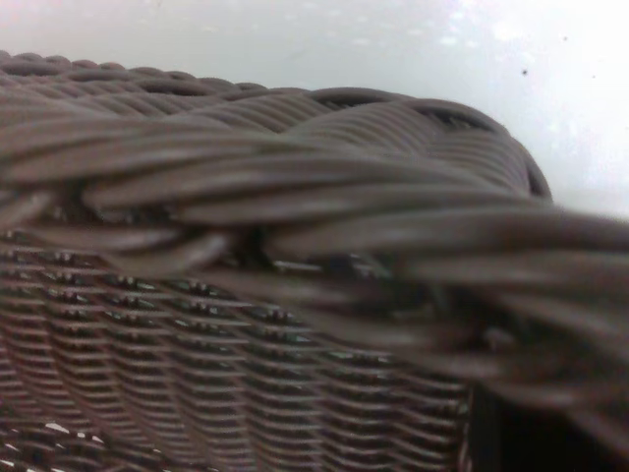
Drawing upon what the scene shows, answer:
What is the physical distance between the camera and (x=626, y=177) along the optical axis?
0.143 metres

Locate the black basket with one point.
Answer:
(294, 196)
